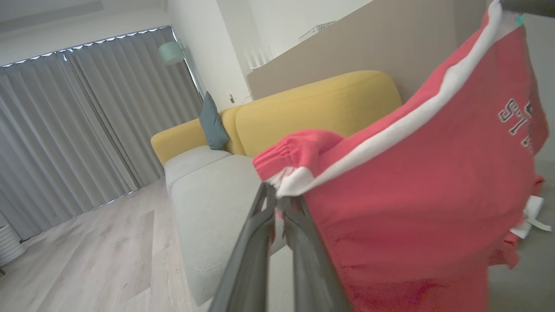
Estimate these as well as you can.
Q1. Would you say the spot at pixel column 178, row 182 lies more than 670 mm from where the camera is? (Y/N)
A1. Y

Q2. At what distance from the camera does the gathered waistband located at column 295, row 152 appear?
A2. About 9.1 cm from the camera.

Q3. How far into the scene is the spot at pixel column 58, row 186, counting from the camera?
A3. It's 274.0 cm away.

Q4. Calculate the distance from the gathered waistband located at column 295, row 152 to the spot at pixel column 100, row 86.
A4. approx 382.6 cm

